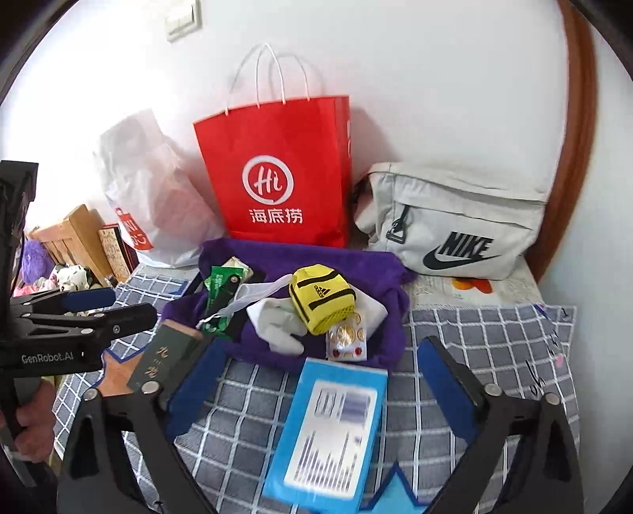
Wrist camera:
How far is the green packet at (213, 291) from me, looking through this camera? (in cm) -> roughly 36.4 centimetres
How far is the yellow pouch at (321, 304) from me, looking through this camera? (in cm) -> roughly 28.6 centimetres
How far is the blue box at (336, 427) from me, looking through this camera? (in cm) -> roughly 19.2 centimetres
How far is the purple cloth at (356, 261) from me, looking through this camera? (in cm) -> roughly 40.1 centimetres
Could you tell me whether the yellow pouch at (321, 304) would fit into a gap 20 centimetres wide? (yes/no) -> yes
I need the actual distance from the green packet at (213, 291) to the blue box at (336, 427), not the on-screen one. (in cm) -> roughly 27.7 centimetres
